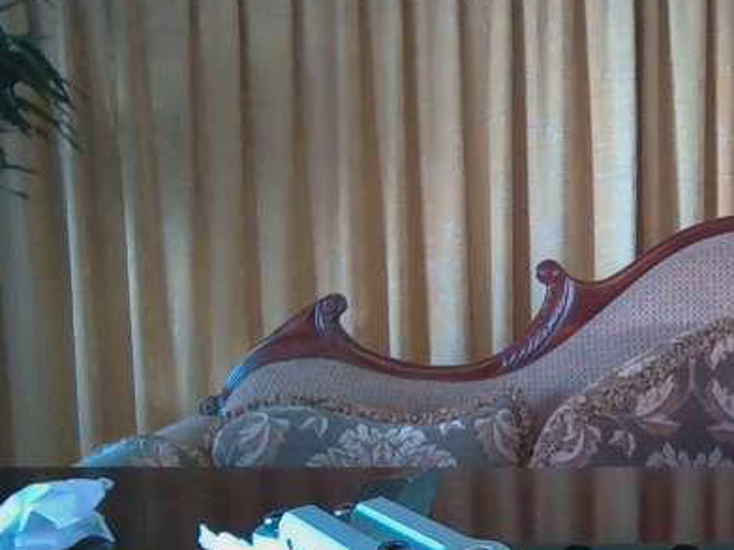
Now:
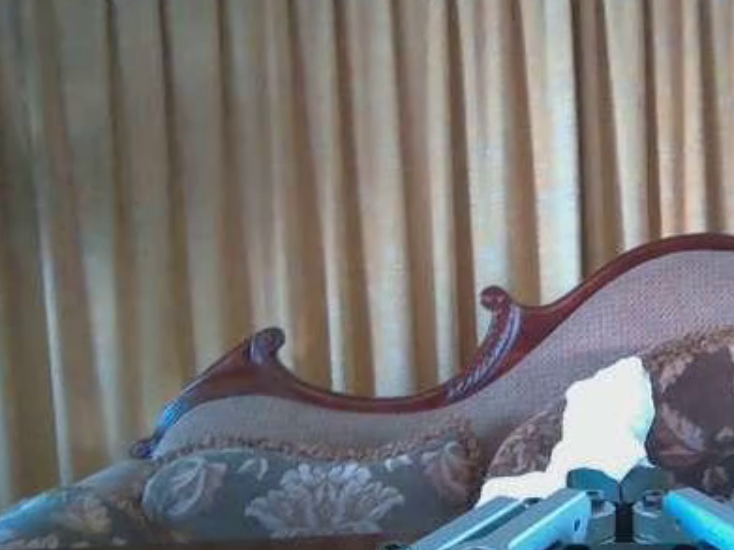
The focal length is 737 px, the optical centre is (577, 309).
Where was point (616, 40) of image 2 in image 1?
[678, 21]
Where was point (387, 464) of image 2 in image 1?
[441, 428]
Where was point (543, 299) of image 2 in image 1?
[597, 275]
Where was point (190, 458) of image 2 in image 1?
[256, 414]
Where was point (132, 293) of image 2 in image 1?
[205, 260]
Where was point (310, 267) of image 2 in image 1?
[372, 239]
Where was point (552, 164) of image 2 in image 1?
[611, 144]
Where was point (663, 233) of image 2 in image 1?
[719, 213]
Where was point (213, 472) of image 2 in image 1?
[277, 427]
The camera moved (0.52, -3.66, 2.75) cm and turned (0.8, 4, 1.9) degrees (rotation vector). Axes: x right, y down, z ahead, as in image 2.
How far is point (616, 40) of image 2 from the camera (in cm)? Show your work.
Match in image 1: (678, 21)
Lens distortion: small
With the camera's turn undone = (678, 21) rotated by (-0.8, -4, -1.9) degrees = (616, 32)
Shift in y = 32 - 40 = -8 px, too small to triangulate
Depth ≈ 231.8 cm
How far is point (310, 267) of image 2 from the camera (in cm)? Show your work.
Match in image 1: (372, 239)
Lens distortion: small
With the camera's turn undone = (372, 239) rotated by (-0.8, -4, -1.9) degrees = (314, 256)
Shift in y = 256 - 267 = -11 px
Pixels from centre = 256 - 309 = -53 px
Depth = (focal length * move down - pixels from centre * move ahead) / shift = (737 * (-3.66) - (-53) * 2.75) / (-11) = (-2697.42 - (-145.75)) / (-11) = -2551.67 / (-11) = 232.0 cm
